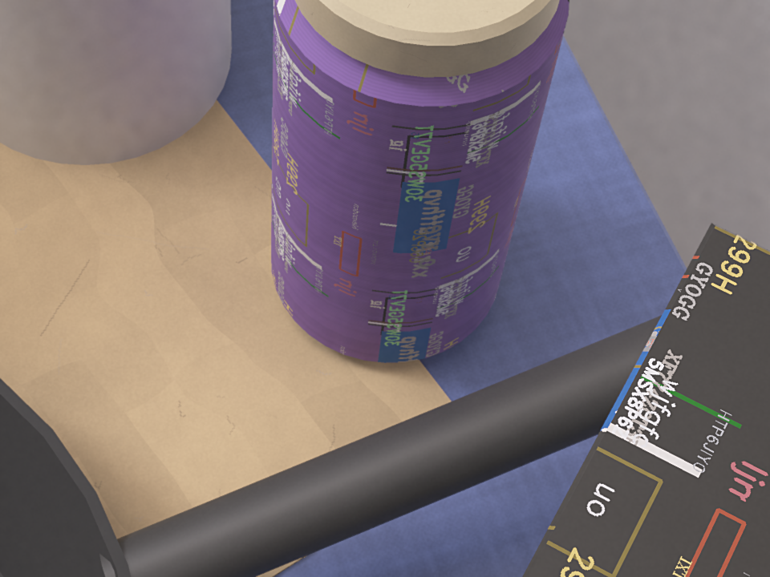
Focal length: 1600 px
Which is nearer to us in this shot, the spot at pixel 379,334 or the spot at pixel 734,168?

the spot at pixel 379,334

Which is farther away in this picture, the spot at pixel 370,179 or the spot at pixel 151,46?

the spot at pixel 151,46

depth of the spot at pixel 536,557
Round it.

9 inches

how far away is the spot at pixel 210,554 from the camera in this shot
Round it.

15 inches

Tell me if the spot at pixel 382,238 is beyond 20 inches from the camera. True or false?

false

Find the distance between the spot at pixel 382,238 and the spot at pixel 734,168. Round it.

30 inches

